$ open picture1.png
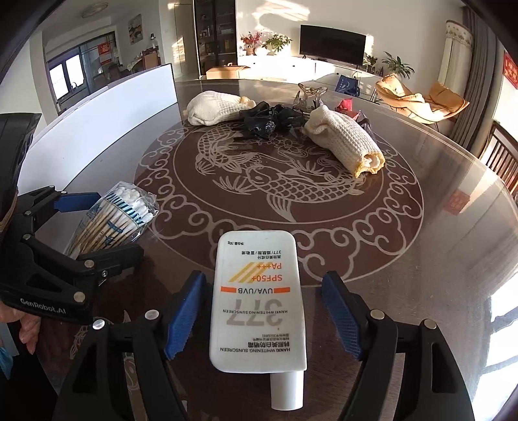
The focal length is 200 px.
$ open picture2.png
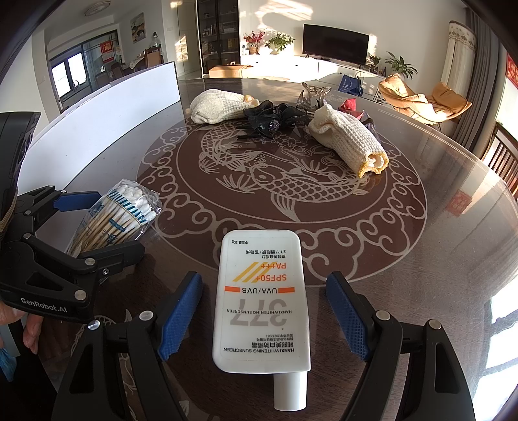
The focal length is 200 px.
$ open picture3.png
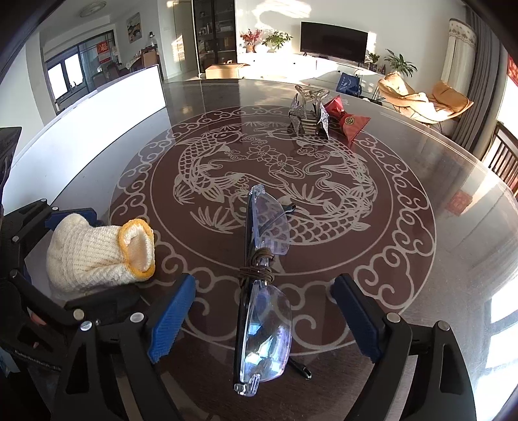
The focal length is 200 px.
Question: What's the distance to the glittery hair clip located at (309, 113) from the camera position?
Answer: About 21.2 centimetres

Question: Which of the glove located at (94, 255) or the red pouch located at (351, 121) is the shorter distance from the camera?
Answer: The glove

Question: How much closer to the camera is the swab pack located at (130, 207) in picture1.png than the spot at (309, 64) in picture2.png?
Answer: 179.0 centimetres

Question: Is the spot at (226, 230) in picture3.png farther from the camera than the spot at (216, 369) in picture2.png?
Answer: Yep

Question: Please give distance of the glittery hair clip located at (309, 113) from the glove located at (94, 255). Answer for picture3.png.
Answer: About 25.4 centimetres

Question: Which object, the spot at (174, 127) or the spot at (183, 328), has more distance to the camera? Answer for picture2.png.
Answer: The spot at (174, 127)

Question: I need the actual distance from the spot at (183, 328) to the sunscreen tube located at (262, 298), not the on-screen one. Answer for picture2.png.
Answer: About 4.3 centimetres

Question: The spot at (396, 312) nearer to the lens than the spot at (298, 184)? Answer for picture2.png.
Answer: Yep

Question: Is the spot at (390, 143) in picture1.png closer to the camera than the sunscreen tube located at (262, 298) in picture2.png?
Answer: Nope

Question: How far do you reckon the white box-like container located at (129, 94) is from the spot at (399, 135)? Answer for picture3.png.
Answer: About 47.4 centimetres

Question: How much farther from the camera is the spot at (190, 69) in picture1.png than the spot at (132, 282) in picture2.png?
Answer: 272.0 centimetres

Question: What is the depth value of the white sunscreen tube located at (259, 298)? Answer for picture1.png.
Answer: About 9.6 centimetres

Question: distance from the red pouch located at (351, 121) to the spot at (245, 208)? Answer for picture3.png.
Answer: About 18.1 centimetres

